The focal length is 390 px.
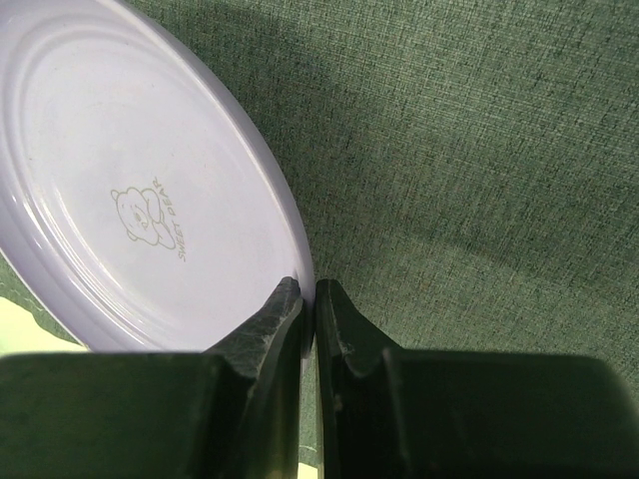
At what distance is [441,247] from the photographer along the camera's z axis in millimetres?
173

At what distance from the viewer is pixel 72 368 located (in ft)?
0.105

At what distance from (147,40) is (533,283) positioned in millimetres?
172

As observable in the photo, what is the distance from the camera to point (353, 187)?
177mm

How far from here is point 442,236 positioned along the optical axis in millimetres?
170

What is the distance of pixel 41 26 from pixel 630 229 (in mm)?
231

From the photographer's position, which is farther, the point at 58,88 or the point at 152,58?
the point at 58,88

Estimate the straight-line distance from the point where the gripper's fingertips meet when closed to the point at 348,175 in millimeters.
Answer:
56

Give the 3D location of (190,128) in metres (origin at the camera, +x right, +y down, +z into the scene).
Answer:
(-0.047, -0.040, 0.143)

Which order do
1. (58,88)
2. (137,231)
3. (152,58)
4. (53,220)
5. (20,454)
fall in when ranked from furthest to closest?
(53,220) > (137,231) > (58,88) > (152,58) > (20,454)

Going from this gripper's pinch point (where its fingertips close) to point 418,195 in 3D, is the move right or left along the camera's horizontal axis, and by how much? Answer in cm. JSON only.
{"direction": "right", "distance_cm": 4.6}

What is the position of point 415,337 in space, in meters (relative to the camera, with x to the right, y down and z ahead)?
(0.050, 0.051, 0.198)

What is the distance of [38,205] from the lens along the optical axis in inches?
8.13

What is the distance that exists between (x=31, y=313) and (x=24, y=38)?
0.932 ft

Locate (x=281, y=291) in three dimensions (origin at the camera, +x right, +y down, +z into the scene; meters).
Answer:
(-0.011, 0.017, 0.122)

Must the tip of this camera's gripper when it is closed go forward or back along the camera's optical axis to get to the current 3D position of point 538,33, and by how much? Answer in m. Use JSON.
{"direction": "back", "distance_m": 0.021}

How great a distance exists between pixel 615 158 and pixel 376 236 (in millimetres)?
94

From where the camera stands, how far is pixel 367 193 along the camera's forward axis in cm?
17.6

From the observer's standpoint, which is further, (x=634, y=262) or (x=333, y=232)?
(x=333, y=232)

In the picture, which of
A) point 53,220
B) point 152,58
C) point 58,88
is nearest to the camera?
point 152,58

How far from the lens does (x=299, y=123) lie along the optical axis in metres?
0.174

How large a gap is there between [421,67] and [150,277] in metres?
0.158

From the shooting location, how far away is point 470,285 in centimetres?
17.5

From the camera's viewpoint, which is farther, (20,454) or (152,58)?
(152,58)

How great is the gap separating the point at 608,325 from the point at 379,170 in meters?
0.113

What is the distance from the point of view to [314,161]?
179 millimetres

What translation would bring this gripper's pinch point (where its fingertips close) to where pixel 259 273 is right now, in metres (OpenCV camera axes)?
(-0.021, -0.003, 0.013)
